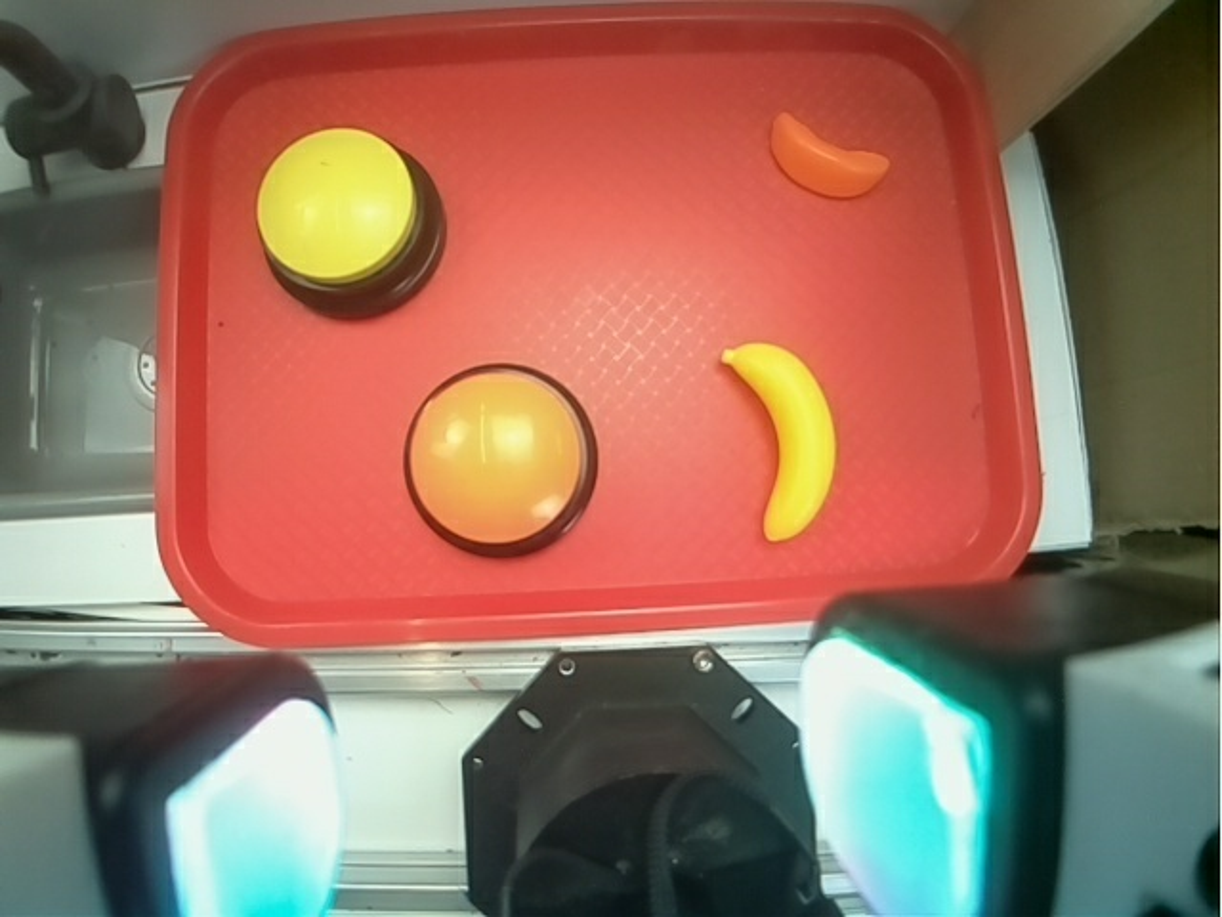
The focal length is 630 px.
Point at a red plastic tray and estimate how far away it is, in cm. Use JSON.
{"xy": [594, 58], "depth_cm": 32.4}
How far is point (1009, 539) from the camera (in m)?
0.302
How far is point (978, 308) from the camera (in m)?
0.317
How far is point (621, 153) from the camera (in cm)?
32.0
